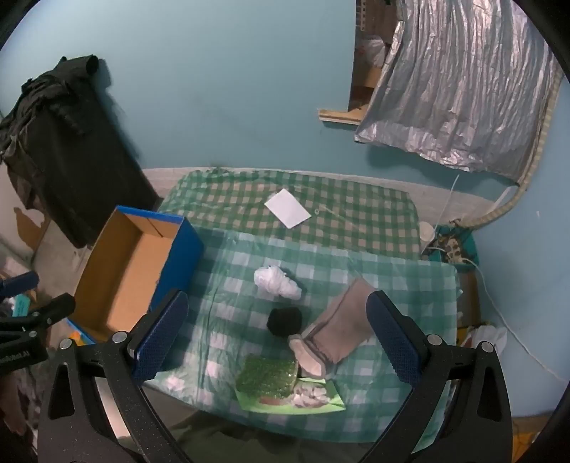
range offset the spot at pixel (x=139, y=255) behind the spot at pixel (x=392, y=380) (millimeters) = 187
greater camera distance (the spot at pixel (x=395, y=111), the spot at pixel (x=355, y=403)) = spot at pixel (x=395, y=111)
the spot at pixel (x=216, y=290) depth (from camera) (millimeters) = 435
